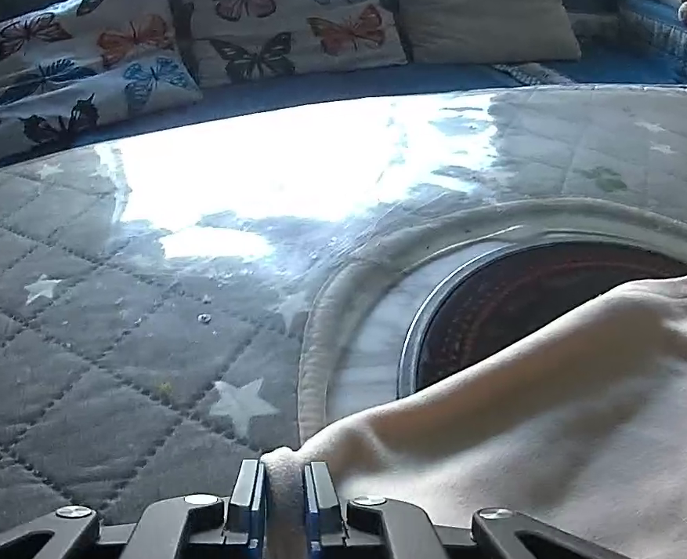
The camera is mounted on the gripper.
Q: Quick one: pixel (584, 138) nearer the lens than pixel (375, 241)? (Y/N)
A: N
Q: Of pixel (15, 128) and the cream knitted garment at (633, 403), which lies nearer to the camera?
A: cream knitted garment at (633, 403)
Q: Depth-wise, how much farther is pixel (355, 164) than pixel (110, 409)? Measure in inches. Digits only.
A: 6.3
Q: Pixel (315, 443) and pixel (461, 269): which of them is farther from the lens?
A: pixel (461, 269)
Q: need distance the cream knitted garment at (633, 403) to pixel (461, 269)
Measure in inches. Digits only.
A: 4.3
